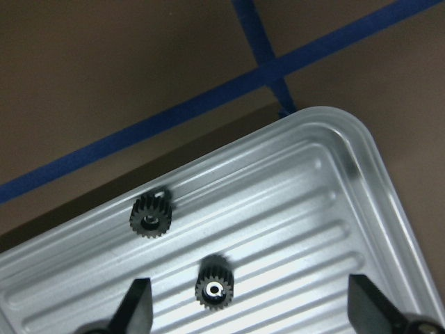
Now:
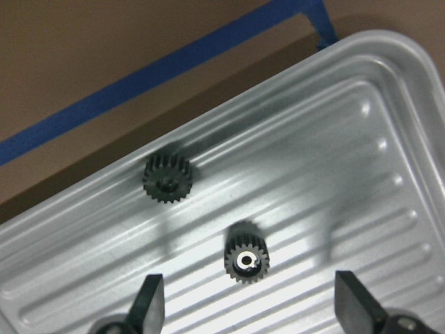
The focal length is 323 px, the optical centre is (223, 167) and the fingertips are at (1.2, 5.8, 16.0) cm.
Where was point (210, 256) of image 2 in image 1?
[185, 283]
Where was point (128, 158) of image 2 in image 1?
[120, 198]
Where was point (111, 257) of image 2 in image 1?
[102, 279]
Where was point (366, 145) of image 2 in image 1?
[319, 196]
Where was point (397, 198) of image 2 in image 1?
[346, 243]
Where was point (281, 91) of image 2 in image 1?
[249, 148]
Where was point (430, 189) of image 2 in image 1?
[375, 236]
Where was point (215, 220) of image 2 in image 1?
[190, 252]
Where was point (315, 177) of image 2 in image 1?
[275, 220]
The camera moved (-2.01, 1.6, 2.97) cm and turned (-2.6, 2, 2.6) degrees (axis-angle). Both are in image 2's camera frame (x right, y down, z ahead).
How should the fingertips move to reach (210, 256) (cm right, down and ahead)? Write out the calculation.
In image 1: (185, 283)
Lens distortion: small
With the camera's turn undone = (185, 283) rotated by (2.6, -2, -2.6) degrees = (179, 269)
Disparity in x = 179 − 210 = -31 px
Pixels from centre = 179 − 223 = -44 px
Depth = (focal length × move right − pixels from centre × move ahead) / disparity = (323 × (-2.01) − (-44) × 2.97) / (-31) = (-649.23 − (-130.68)) / (-31) = -518.55 / (-31) = 16.7 cm
Right of the camera = (x − centre x) × depth / focal length = (210 − 223) × 16.7 / 323 = -0.7 cm
Down from the camera = (y − centre y) × depth / focal length = (256 − 167) × 16.7 / 323 = 4.6 cm
From the fingertips = (right, down, depth) − fingertips = (-0.7, 4.6, 16.7) − (1.2, 5.8, 16.0) = (-1.9, -1.2, 0.7) cm
Would the fingertips close on that exact spot? maybe
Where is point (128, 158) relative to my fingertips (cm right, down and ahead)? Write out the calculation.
In image 1: (120, 198)
Lens distortion: small
With the camera's turn undone = (120, 198) rotated by (2.6, -2, -2.6) degrees = (109, 188)
Disparity in y = 188 − 158 = 30 px
Pixels from centre = 188 − 167 = 21 px
Depth = (focal length × move down − pixels from centre × move ahead) / disparity = (323 × 1.6 − 21 × 2.97) / 30 = (516.8 − 62.37) / 30 = 454.43 / 30 = 15.1 cm
Right of the camera = (x − centre x) × depth / focal length = (128 − 223) × 15.1 / 323 = -4.4 cm
Down from the camera = (y − centre y) × depth / focal length = (158 − 167) × 15.1 / 323 = -0.4 cm
From the fingertips = (right, down, depth) − fingertips = (-4.4, -0.4, 15.1) − (1.2, 5.8, 16.0) = (-5.6, -6.2, -0.9) cm
Would the fingertips close on that exact spot? no
